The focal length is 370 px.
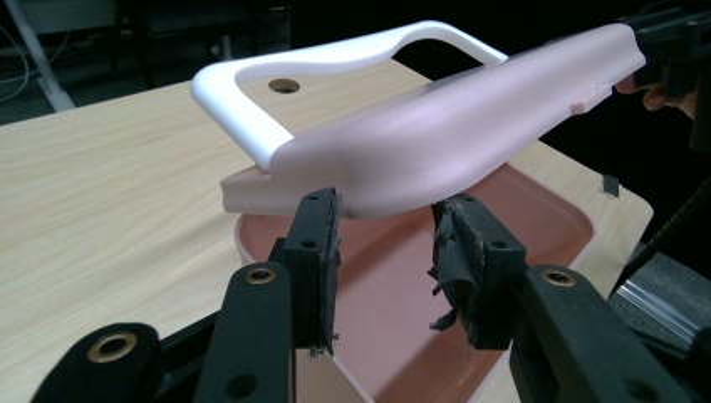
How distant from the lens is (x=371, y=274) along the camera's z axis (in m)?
0.355

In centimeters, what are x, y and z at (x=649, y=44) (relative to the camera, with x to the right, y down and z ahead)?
(18.1, -9.7, 22.2)

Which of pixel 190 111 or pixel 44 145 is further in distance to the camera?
pixel 190 111

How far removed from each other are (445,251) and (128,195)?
15.32 inches

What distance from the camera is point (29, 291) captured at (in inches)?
11.59

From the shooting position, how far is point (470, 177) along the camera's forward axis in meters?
0.113

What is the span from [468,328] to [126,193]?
401 mm

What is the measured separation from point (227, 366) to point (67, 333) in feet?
1.027

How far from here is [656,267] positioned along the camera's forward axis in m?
1.252

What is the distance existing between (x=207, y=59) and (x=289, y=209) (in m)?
1.945

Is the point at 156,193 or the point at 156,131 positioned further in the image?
the point at 156,131

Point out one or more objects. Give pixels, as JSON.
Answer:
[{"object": "lid", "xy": [453, 126]}]

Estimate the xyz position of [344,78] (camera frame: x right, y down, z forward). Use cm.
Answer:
(-1.9, -21.4, 63.1)

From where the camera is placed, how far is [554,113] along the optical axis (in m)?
0.169

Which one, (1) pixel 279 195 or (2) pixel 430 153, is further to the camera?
(1) pixel 279 195

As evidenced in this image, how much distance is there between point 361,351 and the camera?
30.1cm

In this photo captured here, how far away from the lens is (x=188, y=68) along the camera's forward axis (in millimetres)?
1748

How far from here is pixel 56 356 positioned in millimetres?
264
